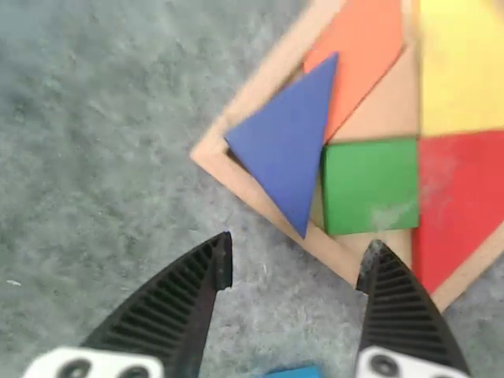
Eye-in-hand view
[request] If the robot finishes with the blue triangle and moves on to the green square, is its sideways motion in the image to the right or left?
[reply] Right
[request] If paper is unrolled rightward across the image from beyond both, which of the green square or the blue triangle vanishes under it first?
[reply] The blue triangle
